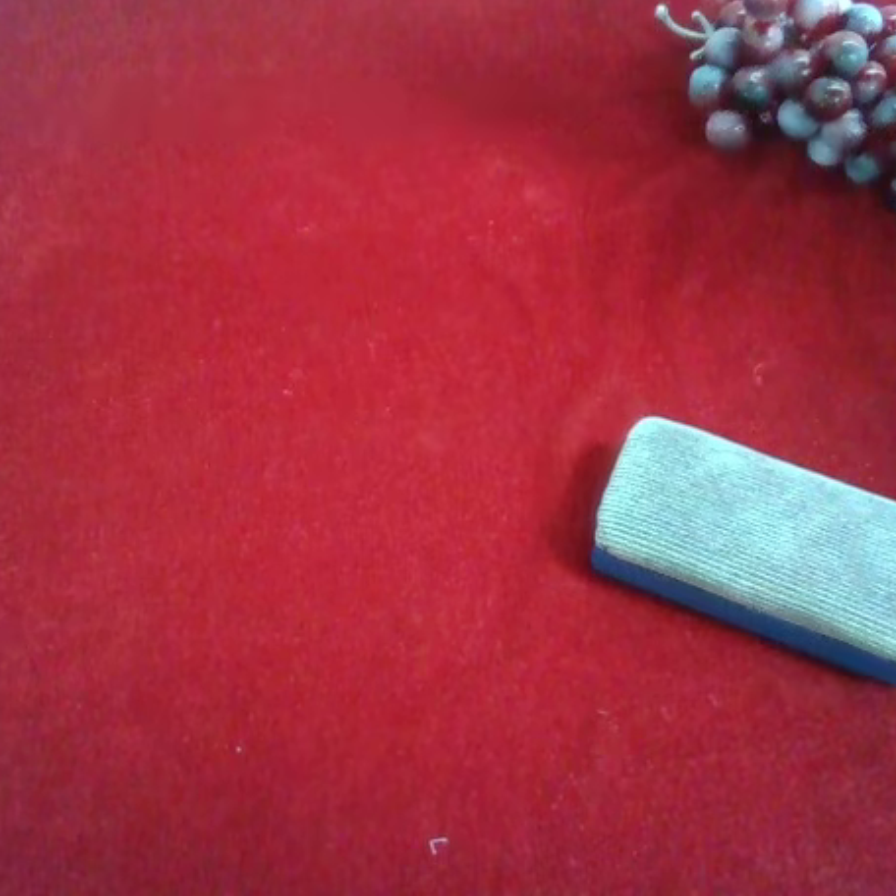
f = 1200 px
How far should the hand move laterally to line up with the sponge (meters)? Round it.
0.12 m to the right
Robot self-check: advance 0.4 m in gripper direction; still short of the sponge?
No
